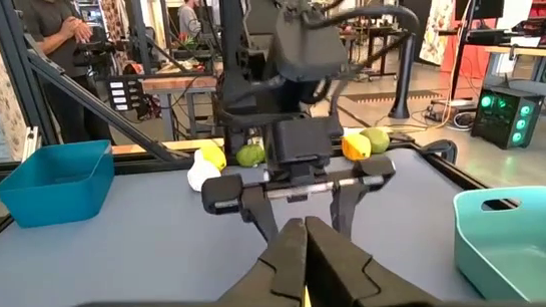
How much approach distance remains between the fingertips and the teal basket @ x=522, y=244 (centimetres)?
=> 23.0 cm.
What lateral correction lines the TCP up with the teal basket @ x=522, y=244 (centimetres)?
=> Right by 28.6 cm.
